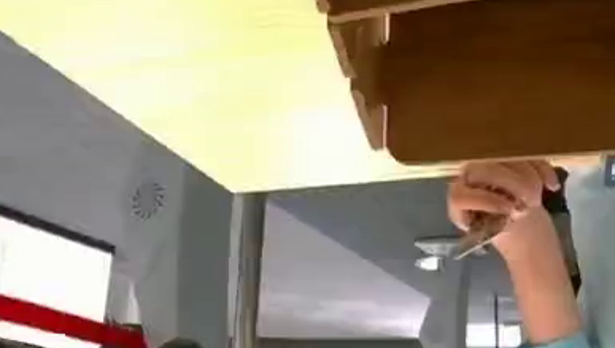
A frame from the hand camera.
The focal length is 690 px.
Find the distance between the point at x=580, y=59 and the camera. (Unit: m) 0.230 m
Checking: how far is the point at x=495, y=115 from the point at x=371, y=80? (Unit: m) 0.043 m
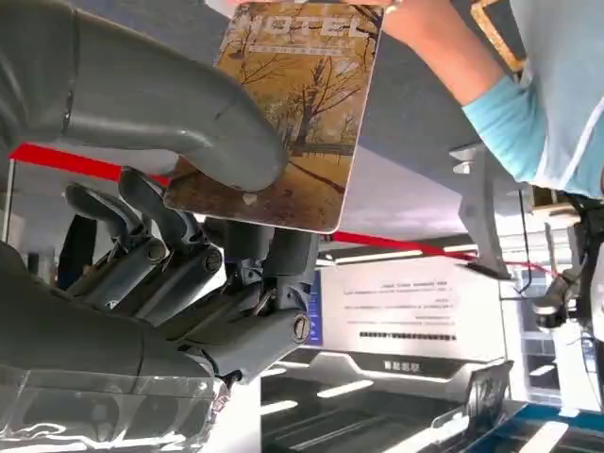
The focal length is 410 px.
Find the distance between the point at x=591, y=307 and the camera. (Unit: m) 1.708 m
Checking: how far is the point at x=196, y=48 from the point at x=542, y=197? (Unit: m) 1.841 m
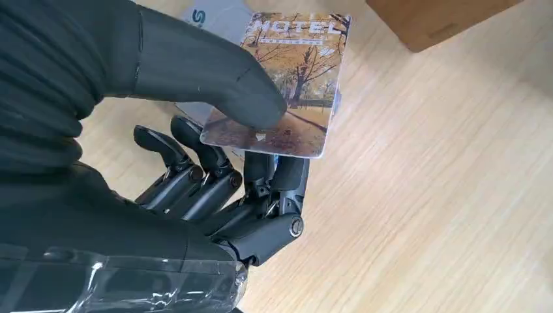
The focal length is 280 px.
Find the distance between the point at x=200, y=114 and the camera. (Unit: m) 0.213 m
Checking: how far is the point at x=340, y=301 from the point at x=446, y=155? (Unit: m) 0.164 m
